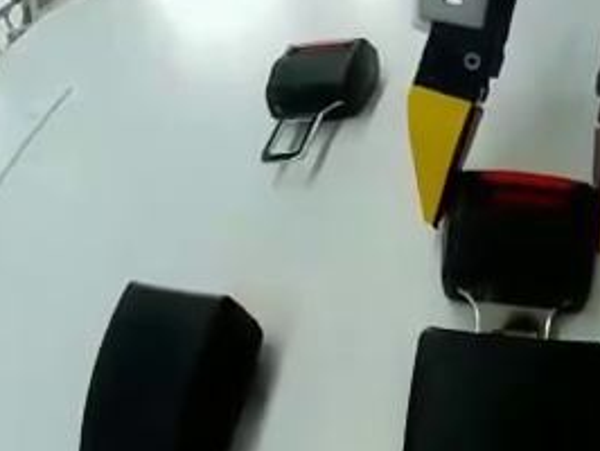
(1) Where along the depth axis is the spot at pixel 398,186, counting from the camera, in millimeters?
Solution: 193mm
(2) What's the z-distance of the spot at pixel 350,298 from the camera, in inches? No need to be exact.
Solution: 7in
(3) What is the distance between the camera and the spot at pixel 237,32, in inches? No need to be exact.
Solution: 13in
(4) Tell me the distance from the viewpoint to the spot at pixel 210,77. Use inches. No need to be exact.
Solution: 12in
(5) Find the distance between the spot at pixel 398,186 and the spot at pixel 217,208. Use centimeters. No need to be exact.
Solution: 8cm
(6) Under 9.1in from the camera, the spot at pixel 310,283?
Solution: yes
